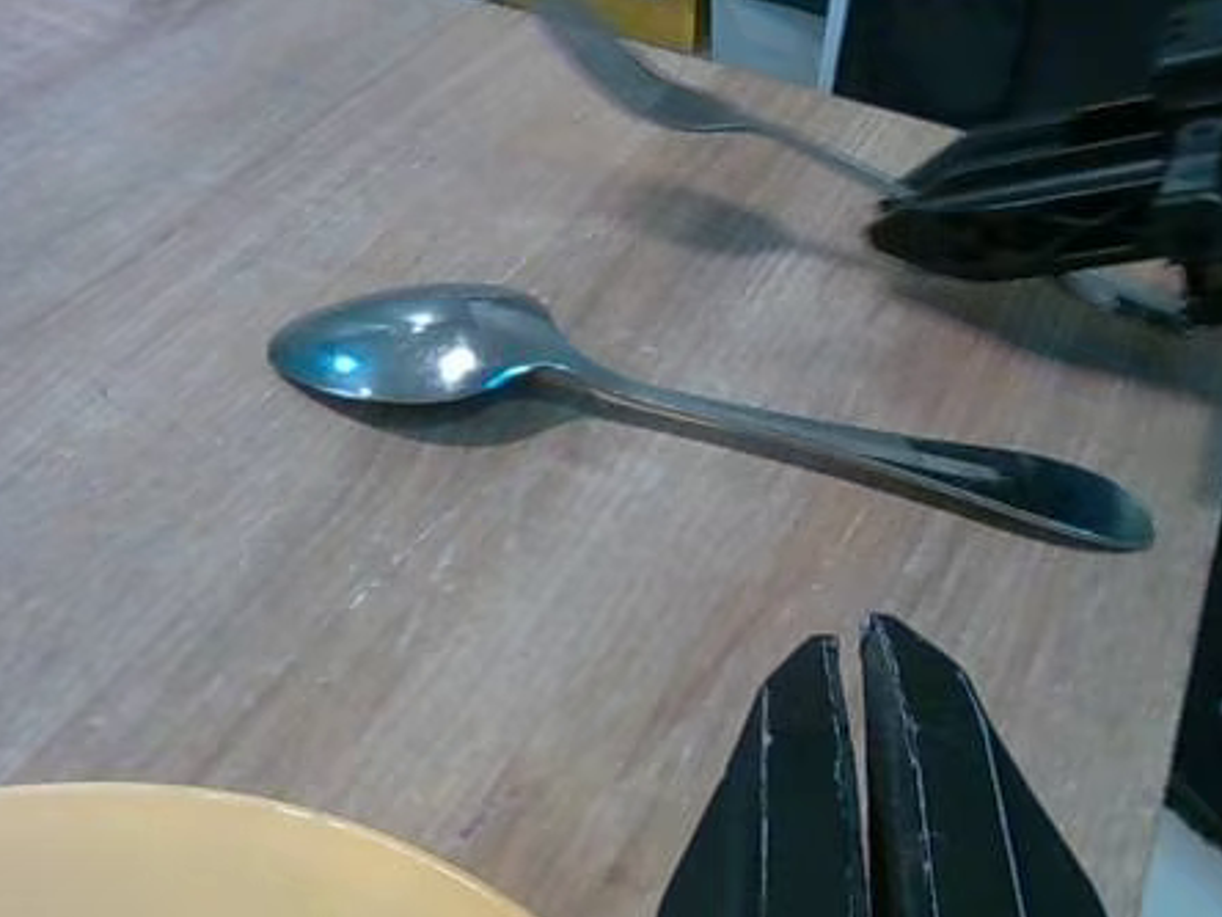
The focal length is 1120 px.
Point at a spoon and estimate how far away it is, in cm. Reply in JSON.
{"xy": [455, 340], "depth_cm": 22.8}
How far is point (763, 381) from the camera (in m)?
0.246
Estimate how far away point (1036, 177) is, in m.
0.240
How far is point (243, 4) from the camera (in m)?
0.346
